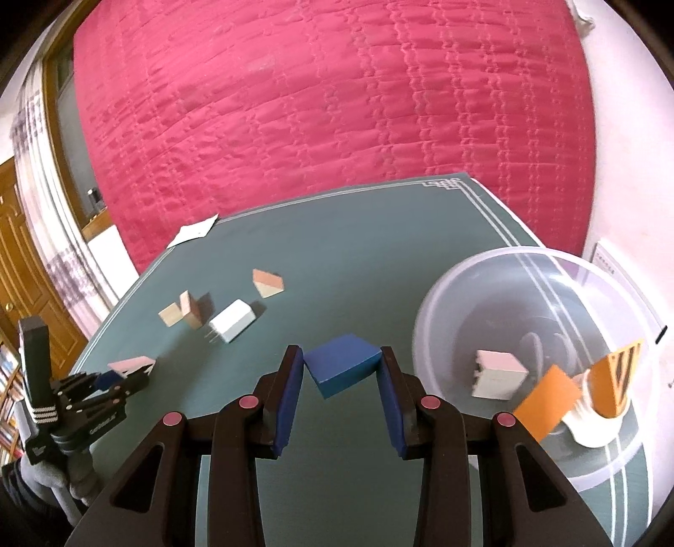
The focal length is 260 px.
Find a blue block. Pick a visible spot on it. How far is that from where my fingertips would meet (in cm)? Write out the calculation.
Where the fingertips would meet: at (339, 357), depth ~ 12.9 cm
Blue block: at (347, 359), depth ~ 10.8 cm
Forward = object depth - fingertip depth = 10.8 - 12.9 = -2.1 cm
Right of the fingertips ~ 0.3 cm
Down from the fingertips ~ -0.5 cm
Straight-line distance = sqrt(forward**2 + right**2 + down**2) = sqrt((-2.1)**2 + 0.3**2 + (-0.5)**2) = 2.2 cm
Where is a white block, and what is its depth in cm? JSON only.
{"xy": [237, 316], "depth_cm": 26.2}
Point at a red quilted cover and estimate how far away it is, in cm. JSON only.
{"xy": [211, 107], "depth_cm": 49.7}
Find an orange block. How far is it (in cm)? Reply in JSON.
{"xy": [539, 409], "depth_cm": 10.6}
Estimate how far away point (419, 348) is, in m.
0.165
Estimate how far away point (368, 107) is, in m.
0.482
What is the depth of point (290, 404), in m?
0.084
